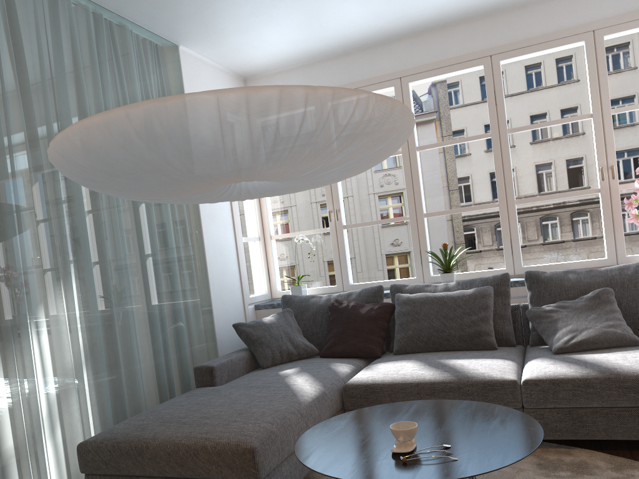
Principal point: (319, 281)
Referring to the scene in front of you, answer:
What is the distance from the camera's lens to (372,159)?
2.23m

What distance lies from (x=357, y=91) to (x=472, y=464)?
3.91ft

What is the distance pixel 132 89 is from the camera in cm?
350

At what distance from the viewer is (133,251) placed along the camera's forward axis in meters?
3.36

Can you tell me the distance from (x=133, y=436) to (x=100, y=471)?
22 centimetres

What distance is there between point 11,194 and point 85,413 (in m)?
1.16

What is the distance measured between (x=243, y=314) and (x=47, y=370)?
1.91 m

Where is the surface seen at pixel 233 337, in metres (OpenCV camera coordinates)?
(-0.67, 0.44, 4.31)

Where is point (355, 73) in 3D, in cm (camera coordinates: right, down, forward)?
(29, -170, 450)

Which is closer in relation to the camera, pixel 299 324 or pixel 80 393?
pixel 80 393

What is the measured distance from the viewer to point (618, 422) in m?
2.60

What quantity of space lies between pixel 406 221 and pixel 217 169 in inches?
2360

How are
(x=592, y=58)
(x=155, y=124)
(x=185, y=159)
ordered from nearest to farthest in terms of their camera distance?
(x=155, y=124) → (x=185, y=159) → (x=592, y=58)

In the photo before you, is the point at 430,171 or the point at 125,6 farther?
the point at 430,171

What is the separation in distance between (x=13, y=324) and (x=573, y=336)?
288 centimetres

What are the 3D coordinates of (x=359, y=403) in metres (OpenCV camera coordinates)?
(0.22, 0.68, 3.08)

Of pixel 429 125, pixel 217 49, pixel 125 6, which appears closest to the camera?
pixel 125 6

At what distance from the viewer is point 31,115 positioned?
2.77m

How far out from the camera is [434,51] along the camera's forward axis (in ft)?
14.0

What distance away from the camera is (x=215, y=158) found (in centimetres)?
181

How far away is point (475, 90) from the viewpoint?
5665 cm

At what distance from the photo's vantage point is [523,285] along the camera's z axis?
3.85m
